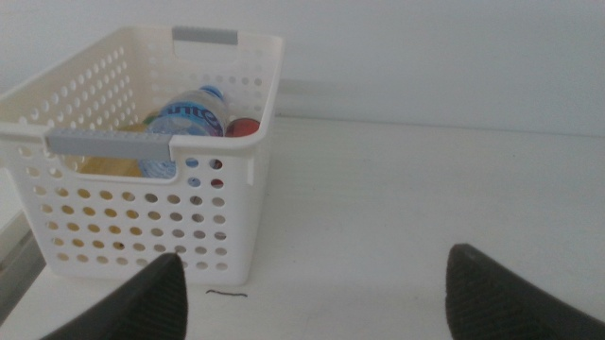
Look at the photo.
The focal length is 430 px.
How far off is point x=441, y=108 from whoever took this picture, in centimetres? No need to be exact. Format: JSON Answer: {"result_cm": 64}
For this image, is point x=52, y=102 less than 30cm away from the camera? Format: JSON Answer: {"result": false}
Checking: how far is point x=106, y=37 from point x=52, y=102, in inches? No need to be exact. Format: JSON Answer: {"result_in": 4}
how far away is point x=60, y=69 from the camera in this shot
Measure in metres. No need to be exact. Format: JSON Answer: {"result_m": 0.37}
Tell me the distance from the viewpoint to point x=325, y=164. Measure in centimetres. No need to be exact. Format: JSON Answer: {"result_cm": 53}
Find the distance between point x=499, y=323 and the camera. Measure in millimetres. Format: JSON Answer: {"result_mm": 90}
